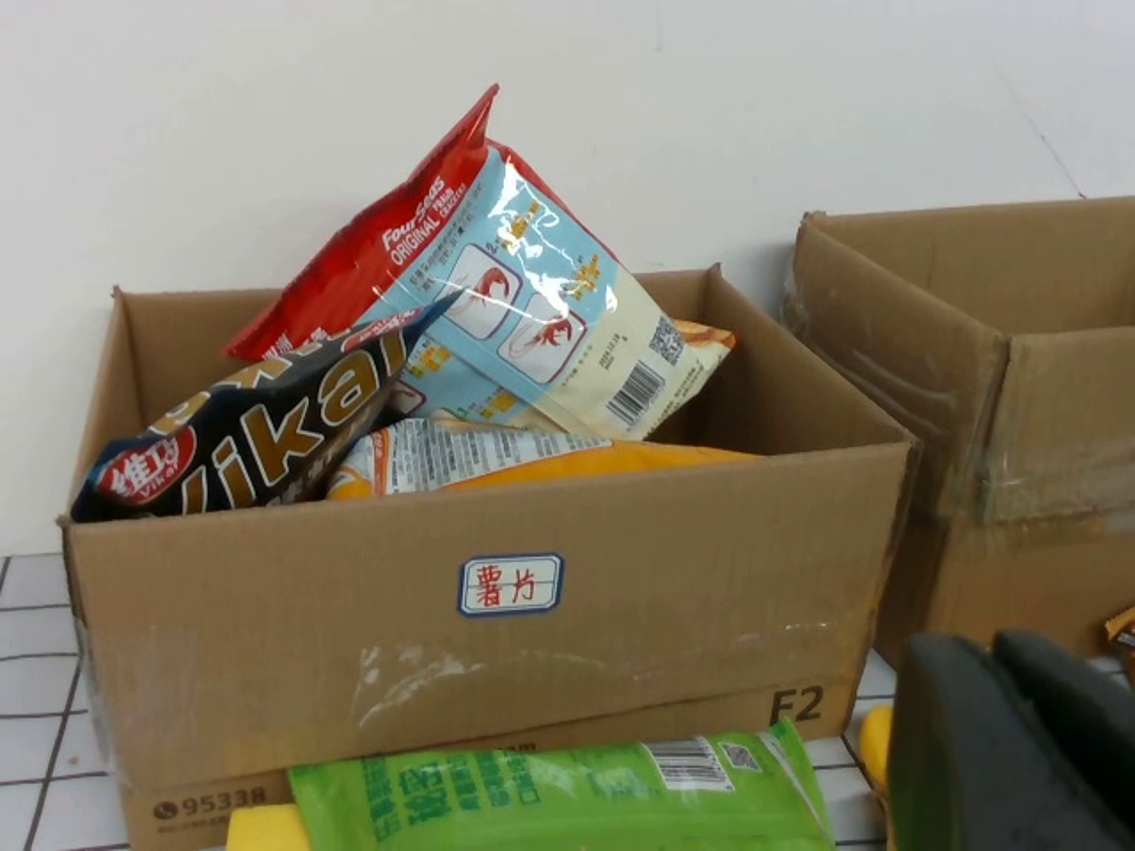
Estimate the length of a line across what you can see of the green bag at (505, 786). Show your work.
Physical size ≈ 19.9 cm
Opposite edges: (293, 786), (816, 786)
Size in the image = 816 − 293 = 523 px
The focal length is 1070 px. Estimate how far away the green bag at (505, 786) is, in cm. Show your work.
Depth = focal length × physical size ÷ size in the image = 1070 × 19.9 ÷ 523 = 40.7 cm
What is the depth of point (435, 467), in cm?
45.0
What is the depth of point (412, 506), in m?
0.354
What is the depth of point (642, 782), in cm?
37.9
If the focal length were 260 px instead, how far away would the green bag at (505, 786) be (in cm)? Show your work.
Depth = focal length × physical size ÷ size in the image = 260 × 19.9 ÷ 523 = 9.9 cm
